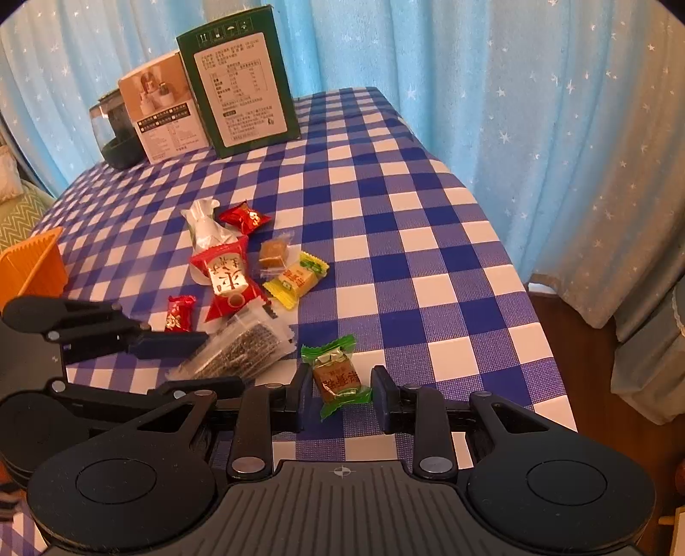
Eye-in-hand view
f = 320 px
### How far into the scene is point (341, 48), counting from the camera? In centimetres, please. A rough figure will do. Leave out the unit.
51

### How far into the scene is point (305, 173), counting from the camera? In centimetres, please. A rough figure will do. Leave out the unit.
33

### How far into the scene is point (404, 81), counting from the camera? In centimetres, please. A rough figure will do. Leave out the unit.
58

